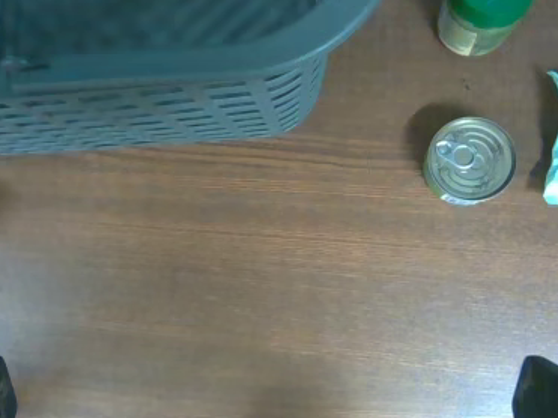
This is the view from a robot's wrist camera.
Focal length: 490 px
camera depth of the tin can at [470, 160]	43.0 cm
width of the tin can at [470, 160] in scene	7.5 cm
